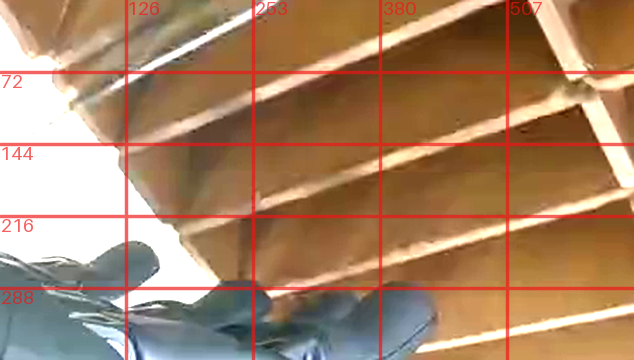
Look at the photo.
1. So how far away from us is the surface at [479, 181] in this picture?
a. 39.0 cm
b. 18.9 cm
b.
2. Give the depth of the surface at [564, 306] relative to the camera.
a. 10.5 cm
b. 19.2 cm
b.
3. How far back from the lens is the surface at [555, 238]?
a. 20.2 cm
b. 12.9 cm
a.
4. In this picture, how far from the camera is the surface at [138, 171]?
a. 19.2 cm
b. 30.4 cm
a.
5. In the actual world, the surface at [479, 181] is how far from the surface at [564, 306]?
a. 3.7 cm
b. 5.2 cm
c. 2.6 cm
a.
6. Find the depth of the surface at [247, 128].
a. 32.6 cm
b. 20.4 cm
b.
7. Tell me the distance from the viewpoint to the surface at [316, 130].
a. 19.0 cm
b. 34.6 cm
a.
